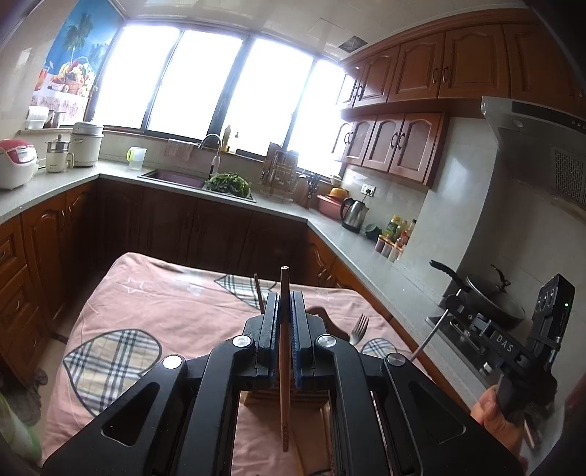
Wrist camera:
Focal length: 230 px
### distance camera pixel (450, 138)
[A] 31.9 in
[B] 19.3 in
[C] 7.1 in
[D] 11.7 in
[A]

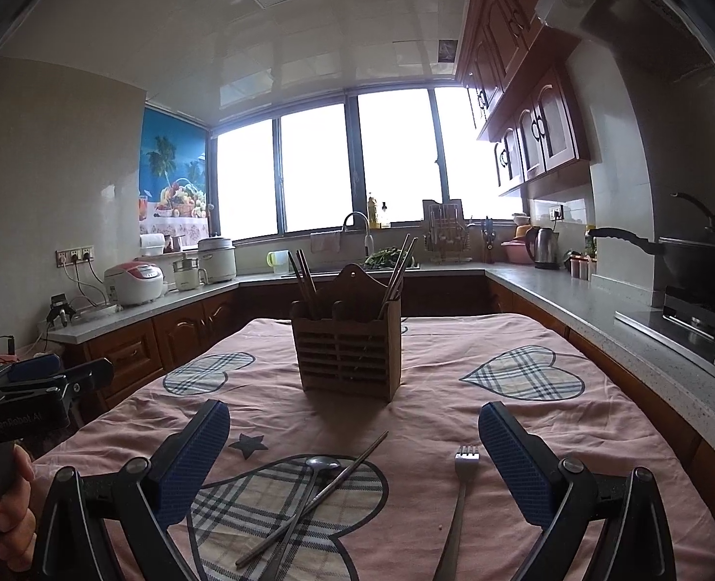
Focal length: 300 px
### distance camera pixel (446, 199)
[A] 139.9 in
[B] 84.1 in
[B]

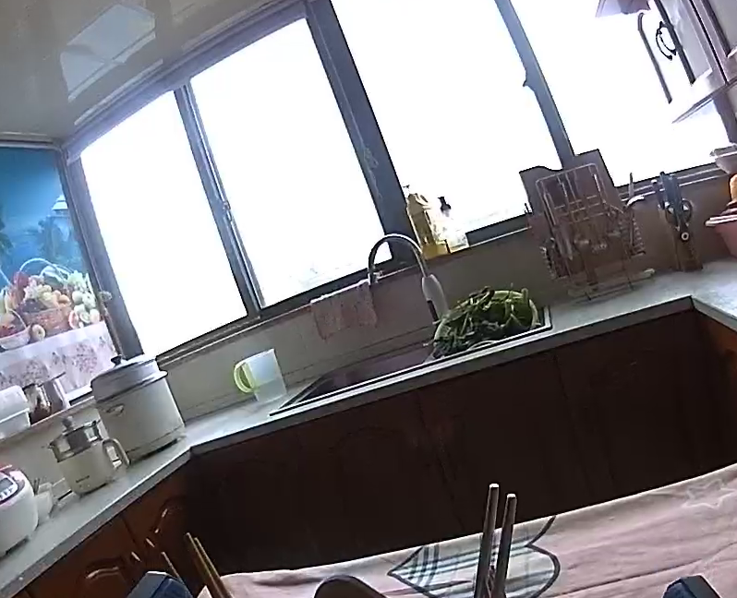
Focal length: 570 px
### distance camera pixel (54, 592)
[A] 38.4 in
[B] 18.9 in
[A]

